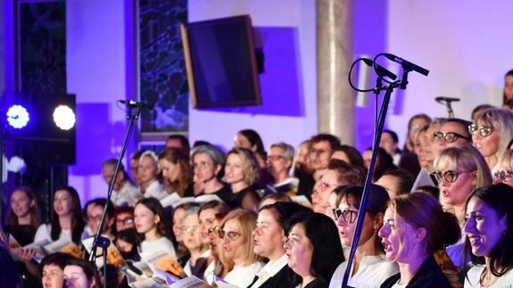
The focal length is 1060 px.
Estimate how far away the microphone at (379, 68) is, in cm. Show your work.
Opposite edges: (365, 58), (393, 80)
Actual size across the view ≈ 11.3 cm
Apparent size = sqrt((393 - 365)^2 + (80 - 58)^2) = 36 px
Depth = focal length * actual size / apparent size = 1060 * 11.3 / 36 = 332.7 cm
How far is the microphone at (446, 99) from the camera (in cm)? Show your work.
Opposite edges: (434, 100), (460, 100)
Actual size across the view ≈ 21.5 cm
Apparent size = 460 - 434 = 26 px
Depth = focal length * actual size / apparent size = 1060 * 21.5 / 26 = 876.5 cm
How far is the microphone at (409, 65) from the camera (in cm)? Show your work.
Opposite edges: (384, 55), (427, 75)
Actual size across the view ≈ 15.0 cm
Apparent size = sqrt((427 - 384)^2 + (75 - 55)^2) = 47 px
Depth = focal length * actual size / apparent size = 1060 * 15.0 / 47 = 338.3 cm
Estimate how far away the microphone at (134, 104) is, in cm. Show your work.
Opposite edges: (118, 102), (150, 104)
Actual size across the view ≈ 18.3 cm
Apparent size = sqrt((150 - 118)^2 + (104 - 102)^2) = 32 px
Depth = focal length * actual size / apparent size = 1060 * 18.3 / 32 = 606.2 cm
